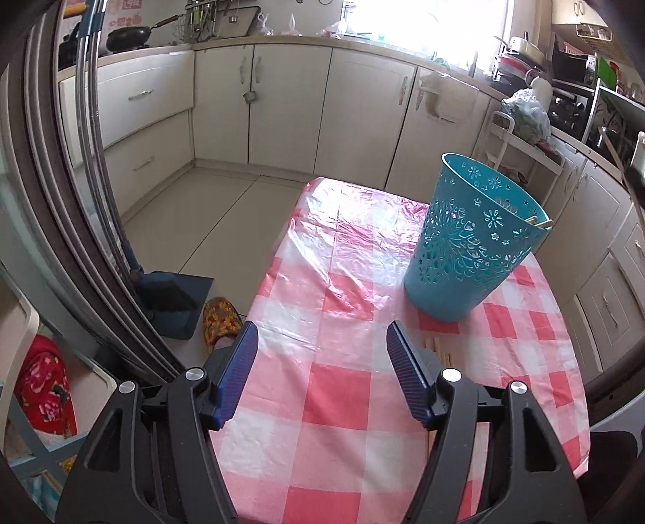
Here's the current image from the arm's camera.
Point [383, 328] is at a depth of 0.243 m.
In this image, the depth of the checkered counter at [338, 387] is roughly 0.193 m.
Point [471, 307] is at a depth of 0.237 m.
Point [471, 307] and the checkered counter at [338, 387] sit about 0.168 m from each other.
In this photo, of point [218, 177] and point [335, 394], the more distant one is point [218, 177].
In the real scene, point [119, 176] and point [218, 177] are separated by 0.596 m, point to point.
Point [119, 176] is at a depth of 0.739 m.
